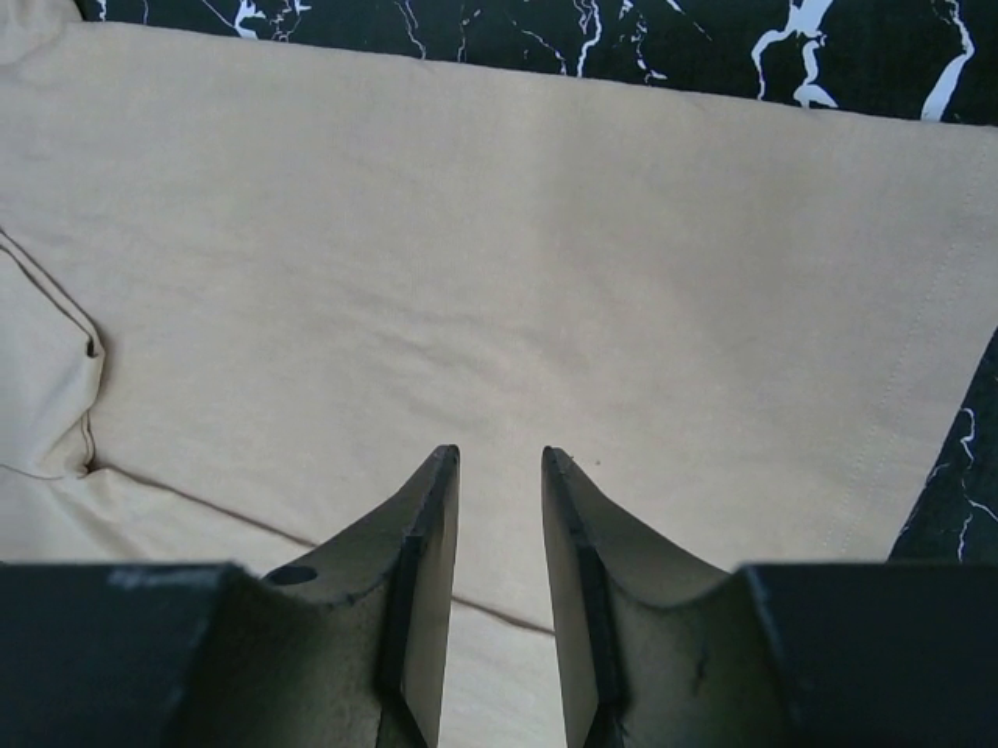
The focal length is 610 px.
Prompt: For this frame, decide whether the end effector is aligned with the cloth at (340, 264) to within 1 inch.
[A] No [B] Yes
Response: A

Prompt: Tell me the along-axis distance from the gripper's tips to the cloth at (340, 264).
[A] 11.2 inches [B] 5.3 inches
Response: B

